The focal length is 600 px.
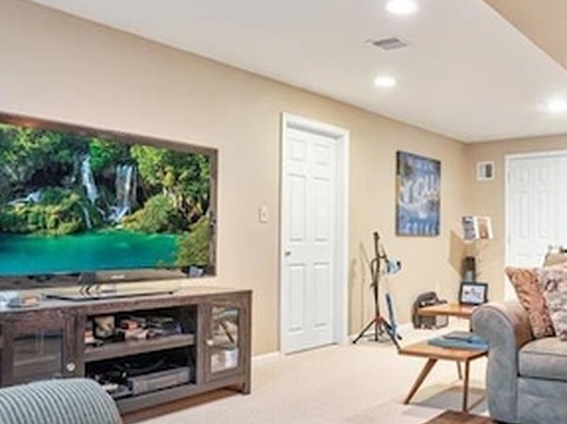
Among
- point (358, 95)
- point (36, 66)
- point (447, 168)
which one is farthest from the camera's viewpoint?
point (447, 168)

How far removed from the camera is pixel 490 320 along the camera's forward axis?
3016mm

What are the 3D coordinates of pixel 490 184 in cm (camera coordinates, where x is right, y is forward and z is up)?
(264, 732, 35)

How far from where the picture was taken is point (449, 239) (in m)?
7.20

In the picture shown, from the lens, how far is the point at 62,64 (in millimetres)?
3723

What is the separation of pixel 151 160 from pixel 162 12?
0.88m

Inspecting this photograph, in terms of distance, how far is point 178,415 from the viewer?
11.5ft

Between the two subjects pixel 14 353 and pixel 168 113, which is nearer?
pixel 14 353

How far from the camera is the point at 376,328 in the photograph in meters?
5.82

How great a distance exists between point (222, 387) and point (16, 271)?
133 cm

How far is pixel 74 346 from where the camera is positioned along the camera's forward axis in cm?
316

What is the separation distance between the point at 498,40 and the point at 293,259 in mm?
2435

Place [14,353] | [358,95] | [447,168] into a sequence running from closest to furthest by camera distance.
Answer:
[14,353], [358,95], [447,168]

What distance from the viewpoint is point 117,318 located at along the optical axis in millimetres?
3560

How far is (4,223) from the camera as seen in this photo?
11.1ft

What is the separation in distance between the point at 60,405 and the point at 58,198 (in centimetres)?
236

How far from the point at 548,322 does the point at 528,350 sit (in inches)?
11.4

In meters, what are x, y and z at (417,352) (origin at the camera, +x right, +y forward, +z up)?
(0.76, 3.31, -0.80)

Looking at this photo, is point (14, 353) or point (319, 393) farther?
point (319, 393)

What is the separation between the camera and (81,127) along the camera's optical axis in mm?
3686

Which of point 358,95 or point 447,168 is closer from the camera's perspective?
point 358,95

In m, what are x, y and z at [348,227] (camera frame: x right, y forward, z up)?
(0.63, 5.60, -0.15)

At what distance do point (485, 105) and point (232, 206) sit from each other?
2576 mm
